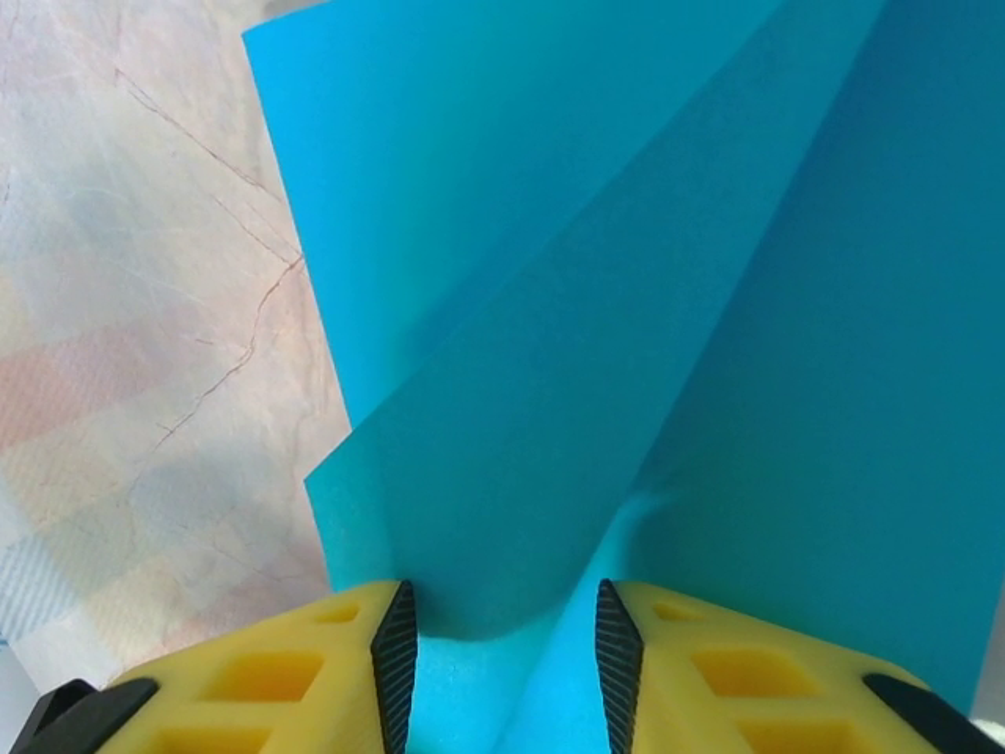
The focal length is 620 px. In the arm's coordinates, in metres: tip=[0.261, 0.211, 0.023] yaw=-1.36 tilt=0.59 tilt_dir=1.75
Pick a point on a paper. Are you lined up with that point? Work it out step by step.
Paper: pixel (628, 314)
Going straight down, the gripper lands at: (524, 589)
Offset right in the image ≈ 0.012 m
Offset up in the image ≈ 0.047 m
Image right, in the arm's axes = (cos(yaw), sin(yaw)) = (cos(-1.36), sin(-1.36)) = (0.209, -0.978)
Image up, in the arm's axes = (-sin(yaw), cos(yaw)) = (0.978, 0.209)
Move = offset right × image right + offset up × image up = 0.012 × (0.209, -0.978) + 0.047 × (0.978, 0.209) = (0.048, -0.002) m
New position = tip + move = (0.261, 0.211) + (0.048, -0.002) = (0.309, 0.209) m
Length of the move = √(0.048² + (-0.002)²) = 0.048 m
Lined up (within 0.02 m)? 0.048 ≥ 0.02, so no
